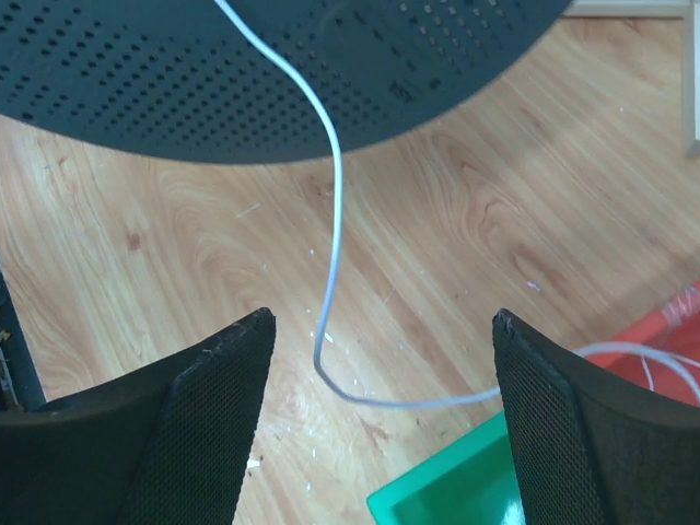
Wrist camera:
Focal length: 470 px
<question>Which way, and how far, should the hand shift sideways to be centered on the grey disc? Report lengths in m. Number only. Count right as positive.</question>
<answer>-0.064</answer>
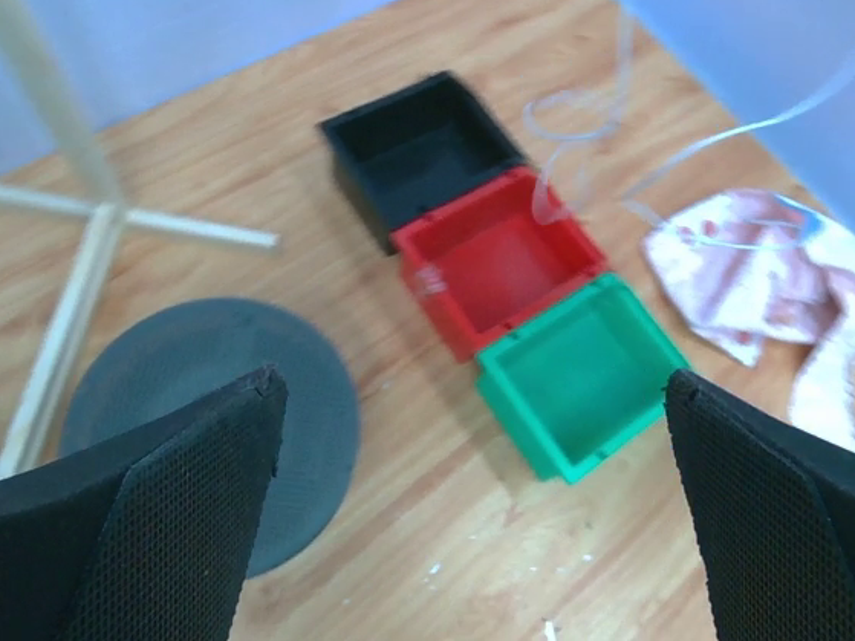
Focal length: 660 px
<question>Which way, and how far, should the hand shift sideways to be centered on the grey disc at (207, 338)? Report lengths in m. Number only. Count right as positive.</question>
<answer>-0.200</answer>
